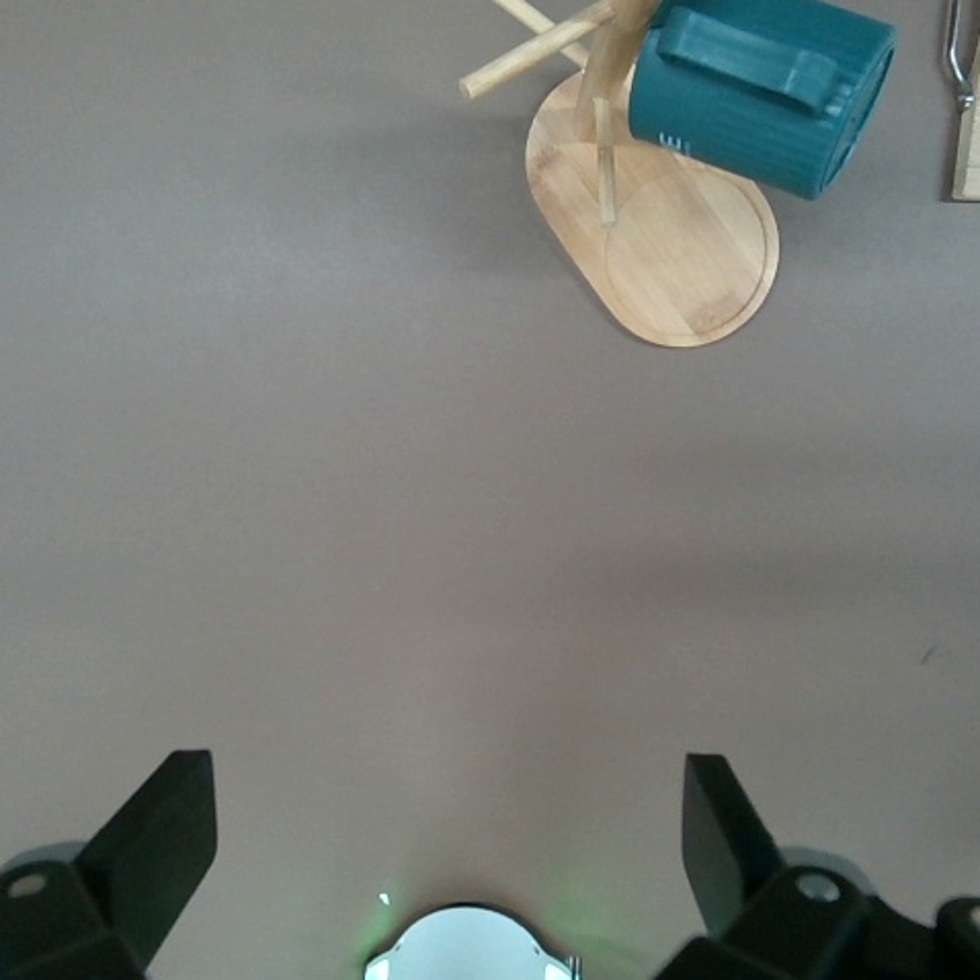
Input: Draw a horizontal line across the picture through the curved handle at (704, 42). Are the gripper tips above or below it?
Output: Below
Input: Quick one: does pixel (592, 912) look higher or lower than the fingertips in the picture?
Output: Lower
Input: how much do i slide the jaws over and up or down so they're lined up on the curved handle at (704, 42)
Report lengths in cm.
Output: Right: 9.6 cm, up: 23.9 cm
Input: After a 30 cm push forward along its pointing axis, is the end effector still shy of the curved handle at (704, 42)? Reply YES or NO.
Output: NO
